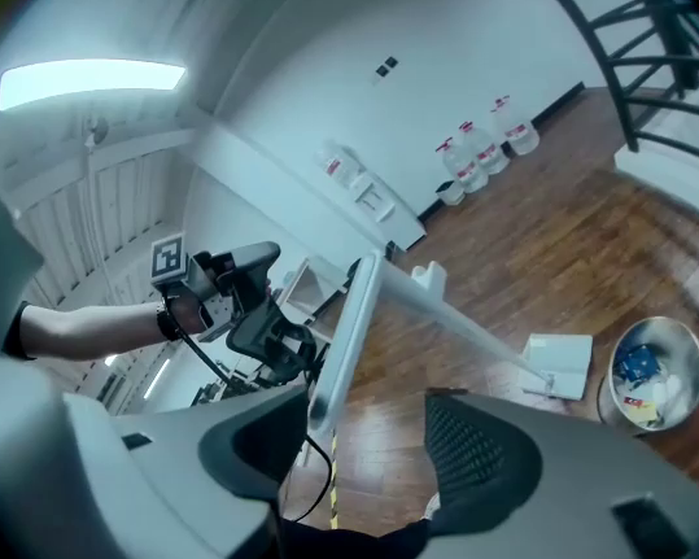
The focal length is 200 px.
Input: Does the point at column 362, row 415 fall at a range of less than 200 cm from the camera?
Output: yes
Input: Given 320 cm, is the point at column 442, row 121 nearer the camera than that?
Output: yes
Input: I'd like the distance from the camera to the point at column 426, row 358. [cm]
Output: ~101.7 cm
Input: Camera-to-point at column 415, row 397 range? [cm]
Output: ~90.1 cm
